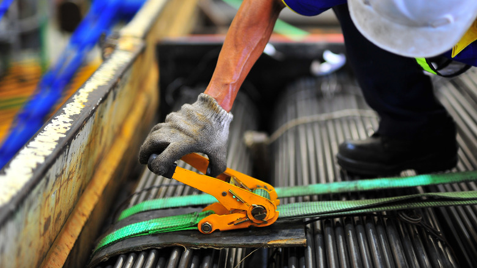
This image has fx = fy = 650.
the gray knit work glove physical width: 0.13 m.
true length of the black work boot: 0.26 m.
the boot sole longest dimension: 0.25 m.
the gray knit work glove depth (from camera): 1.17 m.
